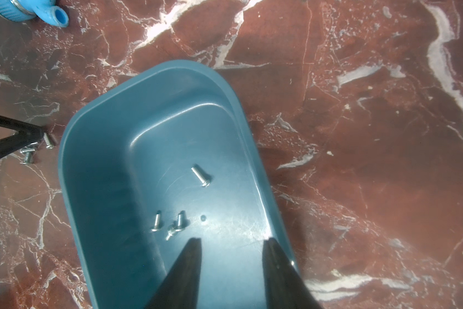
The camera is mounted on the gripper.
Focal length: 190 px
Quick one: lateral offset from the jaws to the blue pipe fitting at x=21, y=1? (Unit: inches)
9.9 inches left.
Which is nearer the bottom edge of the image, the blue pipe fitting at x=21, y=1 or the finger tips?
The finger tips.
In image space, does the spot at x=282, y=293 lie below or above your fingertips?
Below.
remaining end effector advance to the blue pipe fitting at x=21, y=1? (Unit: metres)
0.202 metres.
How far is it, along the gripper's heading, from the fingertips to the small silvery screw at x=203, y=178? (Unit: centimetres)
9.2 centimetres.
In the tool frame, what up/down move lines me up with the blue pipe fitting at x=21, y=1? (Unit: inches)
5.0 inches up.
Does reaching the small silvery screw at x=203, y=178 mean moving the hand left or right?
Left.
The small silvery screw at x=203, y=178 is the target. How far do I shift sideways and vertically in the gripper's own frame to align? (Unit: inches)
1.2 inches left; 1.2 inches down.
